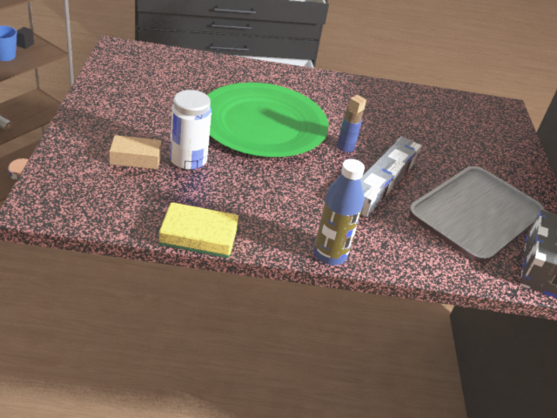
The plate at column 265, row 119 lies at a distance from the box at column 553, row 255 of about 57.9 centimeters.
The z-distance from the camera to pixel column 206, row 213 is 103.1 centimeters.
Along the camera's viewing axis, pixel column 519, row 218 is 117.5 centimeters out.
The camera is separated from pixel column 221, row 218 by 102.8 centimeters.
